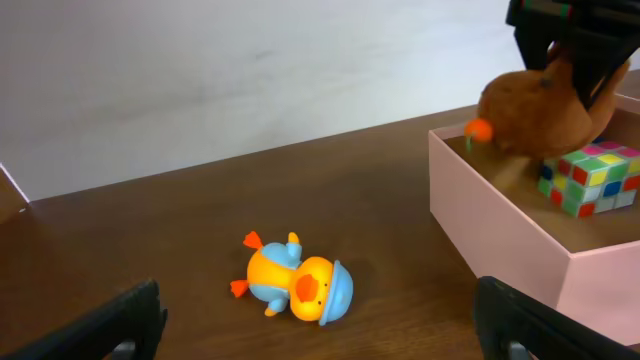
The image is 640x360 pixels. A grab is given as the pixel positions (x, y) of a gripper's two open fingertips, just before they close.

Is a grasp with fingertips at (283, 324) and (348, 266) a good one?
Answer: Yes

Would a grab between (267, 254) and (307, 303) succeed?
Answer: No

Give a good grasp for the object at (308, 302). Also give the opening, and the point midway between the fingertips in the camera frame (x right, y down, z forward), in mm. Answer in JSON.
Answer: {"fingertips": [[255, 310], [309, 247]], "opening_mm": 82, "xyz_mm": [-34, 89, 304]}

